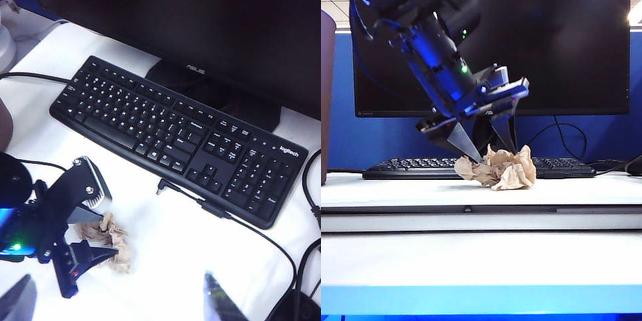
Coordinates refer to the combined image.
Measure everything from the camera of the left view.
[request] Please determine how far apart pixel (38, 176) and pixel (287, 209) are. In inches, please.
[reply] 16.6 in.
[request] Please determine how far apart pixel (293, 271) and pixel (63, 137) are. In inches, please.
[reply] 17.5 in.
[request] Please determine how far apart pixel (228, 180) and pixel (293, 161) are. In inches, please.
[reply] 4.2 in.
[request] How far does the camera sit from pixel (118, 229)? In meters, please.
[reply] 0.471 m.
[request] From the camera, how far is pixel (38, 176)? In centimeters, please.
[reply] 53.4 cm.
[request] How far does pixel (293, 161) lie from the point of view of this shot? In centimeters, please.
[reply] 49.7 cm.
